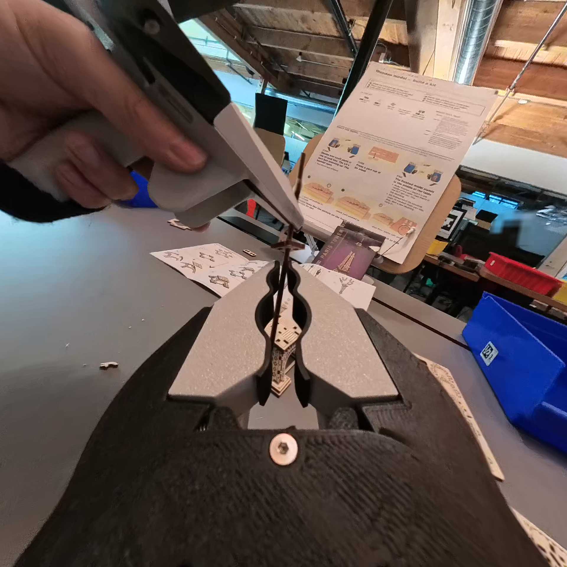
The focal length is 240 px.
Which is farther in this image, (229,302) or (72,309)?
(72,309)

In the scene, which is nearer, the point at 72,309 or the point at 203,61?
the point at 203,61

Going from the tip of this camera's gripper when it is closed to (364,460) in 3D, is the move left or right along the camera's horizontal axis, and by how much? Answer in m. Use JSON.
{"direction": "right", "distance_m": 0.016}

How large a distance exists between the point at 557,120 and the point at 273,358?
23.907ft

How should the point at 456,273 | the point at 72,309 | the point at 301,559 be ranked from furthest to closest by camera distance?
the point at 456,273
the point at 72,309
the point at 301,559

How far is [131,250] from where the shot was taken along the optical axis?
0.378 m

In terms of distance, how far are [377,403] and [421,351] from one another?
16.14 inches

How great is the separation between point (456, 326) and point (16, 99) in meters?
0.728

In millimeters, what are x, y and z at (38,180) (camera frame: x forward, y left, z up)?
(122, 126, 53)

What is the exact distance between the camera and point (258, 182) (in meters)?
0.119

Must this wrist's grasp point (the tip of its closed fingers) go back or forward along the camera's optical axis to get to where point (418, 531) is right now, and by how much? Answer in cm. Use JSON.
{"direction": "back", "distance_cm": 11.3}

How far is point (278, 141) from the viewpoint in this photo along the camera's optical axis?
1.927m

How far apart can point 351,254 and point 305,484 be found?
16.68 inches

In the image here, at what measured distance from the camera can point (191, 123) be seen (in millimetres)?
112

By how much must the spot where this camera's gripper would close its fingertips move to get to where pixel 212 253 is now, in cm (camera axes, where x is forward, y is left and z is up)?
(31.3, 13.9, 4.4)

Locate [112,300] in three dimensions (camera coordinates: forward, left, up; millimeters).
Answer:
(269, 193, -19)

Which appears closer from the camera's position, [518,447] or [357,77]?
[518,447]

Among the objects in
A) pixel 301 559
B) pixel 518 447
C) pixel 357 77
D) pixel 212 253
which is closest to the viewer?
pixel 301 559

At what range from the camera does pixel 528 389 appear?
0.986 ft

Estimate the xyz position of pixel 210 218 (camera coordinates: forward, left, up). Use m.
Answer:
(0.149, 0.046, 0.040)

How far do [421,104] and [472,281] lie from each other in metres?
1.374

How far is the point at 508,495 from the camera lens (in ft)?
0.715

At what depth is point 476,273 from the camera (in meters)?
1.522

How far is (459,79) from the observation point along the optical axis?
10.571ft

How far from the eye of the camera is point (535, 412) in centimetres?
28.0

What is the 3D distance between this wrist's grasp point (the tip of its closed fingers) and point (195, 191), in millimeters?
64

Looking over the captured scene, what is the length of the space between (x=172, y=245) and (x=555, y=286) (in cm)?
194.4
